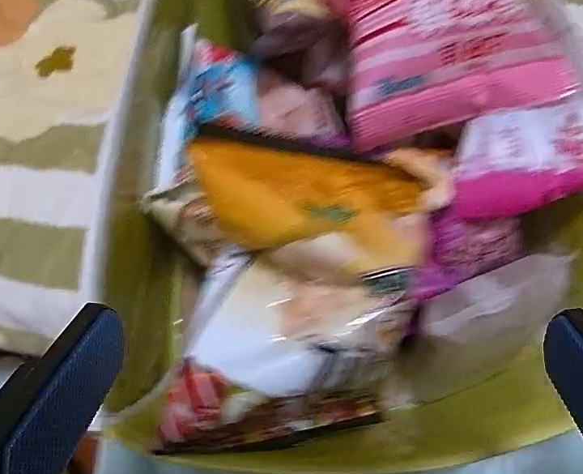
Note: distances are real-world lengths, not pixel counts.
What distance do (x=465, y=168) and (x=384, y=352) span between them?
0.11 m

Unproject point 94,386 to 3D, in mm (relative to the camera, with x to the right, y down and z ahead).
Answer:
(-42, 33, 98)

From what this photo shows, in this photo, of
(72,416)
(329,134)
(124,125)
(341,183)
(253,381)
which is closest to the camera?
(72,416)

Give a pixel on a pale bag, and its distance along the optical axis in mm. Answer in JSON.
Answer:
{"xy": [289, 330], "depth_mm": 155}

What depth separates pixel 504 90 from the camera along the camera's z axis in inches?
8.67

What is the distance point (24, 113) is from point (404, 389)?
579 millimetres

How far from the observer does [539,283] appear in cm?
21.5

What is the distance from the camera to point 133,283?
0.716ft

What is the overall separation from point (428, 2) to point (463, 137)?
0.228 ft

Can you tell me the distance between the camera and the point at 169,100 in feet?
0.89

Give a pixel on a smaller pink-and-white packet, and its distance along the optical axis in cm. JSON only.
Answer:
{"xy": [540, 160], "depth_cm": 21.9}

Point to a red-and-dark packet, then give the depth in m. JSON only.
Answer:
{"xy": [257, 415], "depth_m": 0.154}

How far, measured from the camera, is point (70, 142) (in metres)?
0.57

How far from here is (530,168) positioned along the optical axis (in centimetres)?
21.9

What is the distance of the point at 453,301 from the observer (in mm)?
215

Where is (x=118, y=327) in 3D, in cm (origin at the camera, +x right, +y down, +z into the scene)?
(-4.0, 2.2, 11.0)

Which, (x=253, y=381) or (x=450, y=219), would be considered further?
(x=450, y=219)

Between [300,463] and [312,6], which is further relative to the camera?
[312,6]

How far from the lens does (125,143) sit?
211mm

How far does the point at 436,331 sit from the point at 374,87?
0.359 feet
